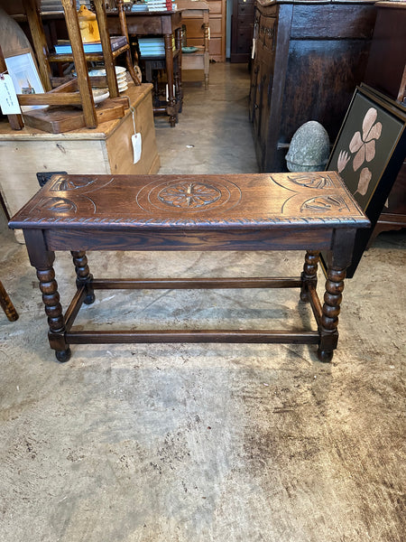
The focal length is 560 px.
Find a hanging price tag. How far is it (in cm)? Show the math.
Pixel: (135, 142)
Edge pixels: (133, 107), (136, 162)
Span in the image = sqrt((136 - 133)^2 + (162 - 107)^2) = 55 px
True span: about 20.8 cm
Depth = focal length * true span / span in the image = 560 * 20.8 / 55 = 211.8 cm
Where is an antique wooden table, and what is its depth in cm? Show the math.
Pixel: (193, 228)
Edge pixels: (28, 242), (366, 226)
Span in the image = sqrt((366 - 28)^2 + (242 - 226)^2) = 338 px
True span: about 85.4 cm
Depth = focal length * true span / span in the image = 560 * 85.4 / 338 = 141.5 cm
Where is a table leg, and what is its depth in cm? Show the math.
Pixel: (49, 291)
Edge pixels: (33, 229), (64, 360)
Span in the image = sqrt((64 - 33)^2 + (360 - 229)^2) = 135 px
True span: about 35.1 cm
Depth = focal length * true span / span in the image = 560 * 35.1 / 135 = 145.6 cm
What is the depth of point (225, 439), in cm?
135.4
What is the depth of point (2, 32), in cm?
202.2
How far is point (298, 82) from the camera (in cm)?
207.1
